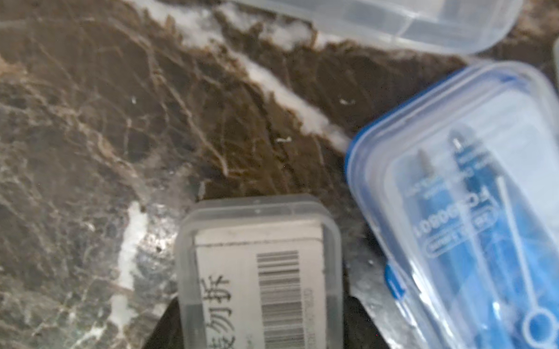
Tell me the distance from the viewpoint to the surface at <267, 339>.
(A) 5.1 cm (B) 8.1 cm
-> B
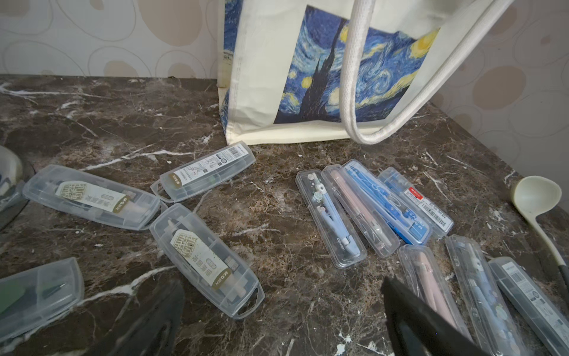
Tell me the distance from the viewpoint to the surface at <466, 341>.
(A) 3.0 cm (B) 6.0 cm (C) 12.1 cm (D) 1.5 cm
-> B
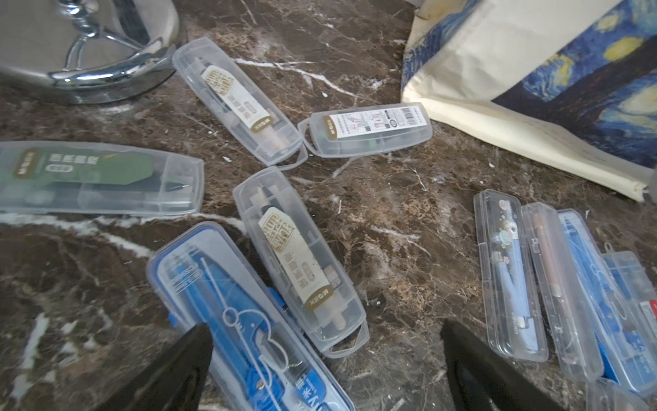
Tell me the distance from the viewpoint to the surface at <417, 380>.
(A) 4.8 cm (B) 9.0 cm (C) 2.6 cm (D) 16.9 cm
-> D
